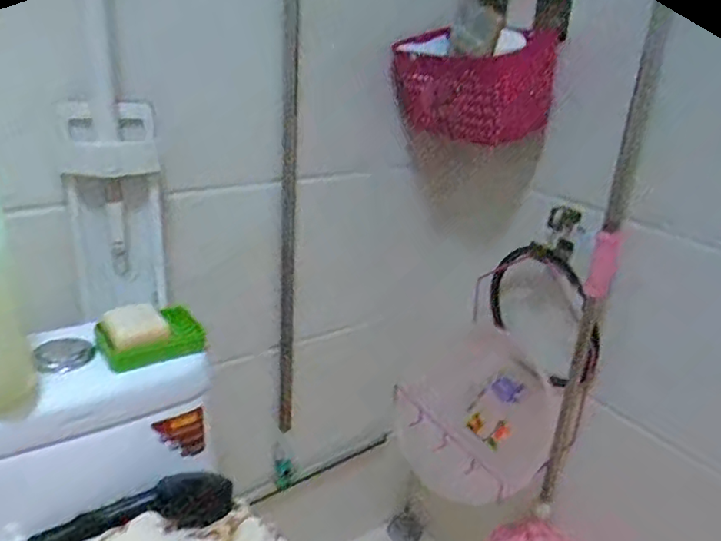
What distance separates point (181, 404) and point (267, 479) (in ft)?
1.613

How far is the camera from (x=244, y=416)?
115.2 cm

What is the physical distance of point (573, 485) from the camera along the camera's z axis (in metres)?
1.006

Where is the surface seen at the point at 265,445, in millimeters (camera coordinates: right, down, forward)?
(-182, 336, 1161)

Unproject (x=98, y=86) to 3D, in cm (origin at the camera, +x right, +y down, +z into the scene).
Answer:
(-31.5, -22.1, 72.7)

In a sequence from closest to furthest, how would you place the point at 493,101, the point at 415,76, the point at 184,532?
1. the point at 184,532
2. the point at 493,101
3. the point at 415,76

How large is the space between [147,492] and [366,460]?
780 millimetres

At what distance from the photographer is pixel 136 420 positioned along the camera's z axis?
28.24 inches

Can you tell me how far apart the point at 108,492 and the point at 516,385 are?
0.666 meters

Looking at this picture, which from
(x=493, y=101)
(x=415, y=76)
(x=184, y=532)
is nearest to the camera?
(x=184, y=532)

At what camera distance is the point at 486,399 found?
1.086 m

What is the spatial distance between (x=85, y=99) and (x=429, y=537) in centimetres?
112.4

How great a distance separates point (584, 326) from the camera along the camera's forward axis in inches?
36.91

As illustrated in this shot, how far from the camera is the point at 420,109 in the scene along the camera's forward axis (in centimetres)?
102.2

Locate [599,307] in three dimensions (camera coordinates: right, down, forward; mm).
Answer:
(346, 54, 878)

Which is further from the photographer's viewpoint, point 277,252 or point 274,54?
point 277,252

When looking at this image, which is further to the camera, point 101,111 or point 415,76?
point 415,76

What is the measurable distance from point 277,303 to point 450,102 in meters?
0.447

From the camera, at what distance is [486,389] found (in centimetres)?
108.2

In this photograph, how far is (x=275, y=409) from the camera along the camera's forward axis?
3.745 ft

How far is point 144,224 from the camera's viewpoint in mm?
812

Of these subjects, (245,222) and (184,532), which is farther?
(245,222)

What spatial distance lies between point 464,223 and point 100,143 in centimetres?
61.8
